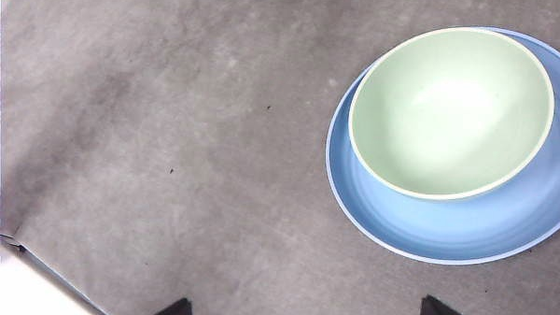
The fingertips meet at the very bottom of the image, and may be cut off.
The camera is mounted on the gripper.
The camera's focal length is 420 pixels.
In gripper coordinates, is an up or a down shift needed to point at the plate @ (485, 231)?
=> Down
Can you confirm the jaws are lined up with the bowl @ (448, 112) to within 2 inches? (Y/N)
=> N
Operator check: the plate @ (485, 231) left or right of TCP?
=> Right
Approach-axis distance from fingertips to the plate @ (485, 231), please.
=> 18.5 centimetres
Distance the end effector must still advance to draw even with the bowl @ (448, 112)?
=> 26.4 centimetres
